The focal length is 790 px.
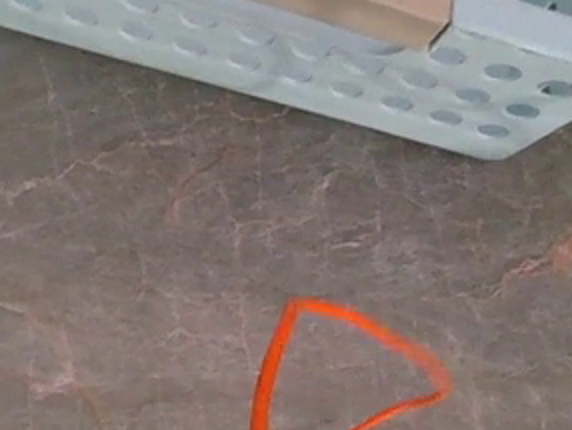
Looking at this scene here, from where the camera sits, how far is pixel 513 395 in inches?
8.99

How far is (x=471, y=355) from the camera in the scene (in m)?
0.23

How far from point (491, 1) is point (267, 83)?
0.250 feet

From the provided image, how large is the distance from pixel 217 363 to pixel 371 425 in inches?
1.77

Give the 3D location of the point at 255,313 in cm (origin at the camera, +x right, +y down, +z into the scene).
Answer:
(-0.9, 2.7, 21.5)

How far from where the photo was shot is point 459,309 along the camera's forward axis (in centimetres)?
23.2

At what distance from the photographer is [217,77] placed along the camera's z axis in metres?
0.22

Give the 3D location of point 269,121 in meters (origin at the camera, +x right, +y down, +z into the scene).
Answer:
(-0.005, -0.028, 0.233)

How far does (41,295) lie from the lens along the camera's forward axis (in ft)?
0.66

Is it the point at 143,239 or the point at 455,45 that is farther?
the point at 143,239

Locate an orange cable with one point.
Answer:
[267, 393]

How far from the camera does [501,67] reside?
18.7 cm

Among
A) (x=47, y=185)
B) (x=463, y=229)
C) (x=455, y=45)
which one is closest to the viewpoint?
(x=455, y=45)

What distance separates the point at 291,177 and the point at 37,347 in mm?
85

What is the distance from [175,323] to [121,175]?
44 millimetres

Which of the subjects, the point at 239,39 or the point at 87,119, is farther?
the point at 87,119

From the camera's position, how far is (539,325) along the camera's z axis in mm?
237

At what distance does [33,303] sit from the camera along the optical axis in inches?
7.89
